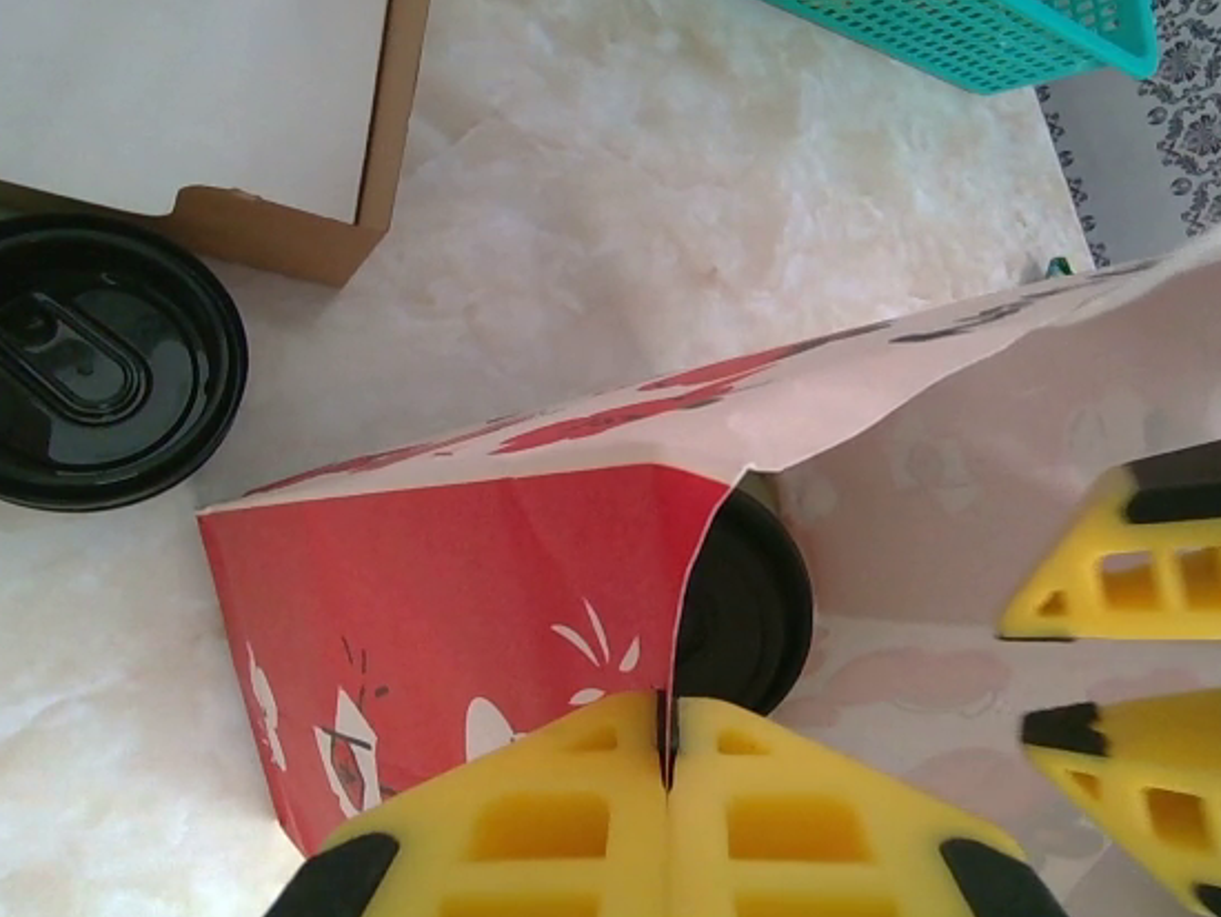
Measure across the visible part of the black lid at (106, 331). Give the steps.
Physical size ≈ 8.7 cm
Opposite edges: (106, 220), (106, 507)
Size in pixels = 507 - 220 = 287 px
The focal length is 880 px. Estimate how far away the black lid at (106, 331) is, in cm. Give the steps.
Distance = focal length * physical size / size in pixels = 880 * 8.7 / 287 = 26.7 cm
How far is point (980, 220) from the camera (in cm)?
59.2
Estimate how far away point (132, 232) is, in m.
0.268
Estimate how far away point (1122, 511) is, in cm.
14.8
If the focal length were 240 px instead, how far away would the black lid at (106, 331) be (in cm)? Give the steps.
Distance = focal length * physical size / size in pixels = 240 * 8.7 / 287 = 7.3 cm
